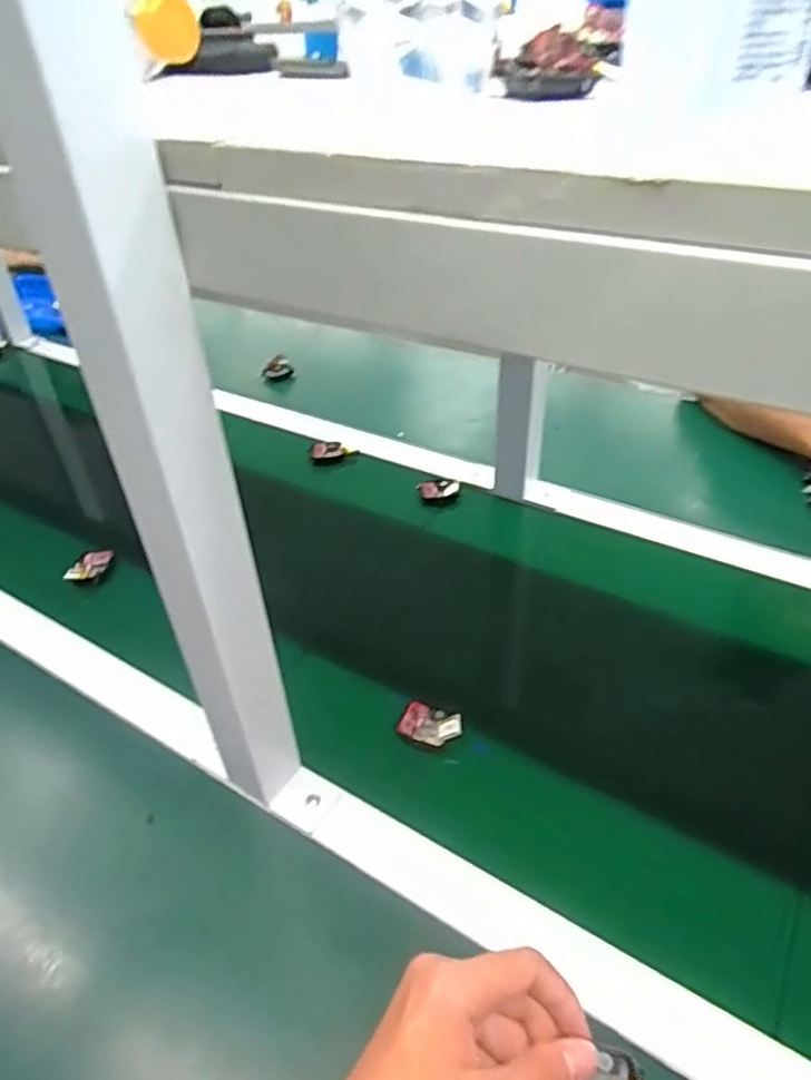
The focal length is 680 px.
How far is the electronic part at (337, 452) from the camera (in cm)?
87.5
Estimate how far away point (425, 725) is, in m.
0.531
